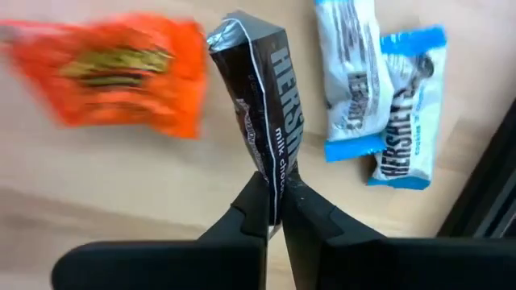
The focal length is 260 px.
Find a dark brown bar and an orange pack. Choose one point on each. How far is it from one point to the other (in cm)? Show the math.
Dark brown bar: pixel (266, 101), depth ≈ 7.4 cm
Orange pack: pixel (113, 72), depth ≈ 11.3 cm
Offset in the image plane ≈ 6.8 cm
Depth offset = 11.3 - 7.4 = 3.9 cm
Straight-line distance = √(offset in the image plane² + depth offset²) = √(6.8² + 3.9²) = 7.8 cm
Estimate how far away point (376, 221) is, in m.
0.17
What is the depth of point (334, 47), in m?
0.12
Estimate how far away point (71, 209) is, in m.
0.15
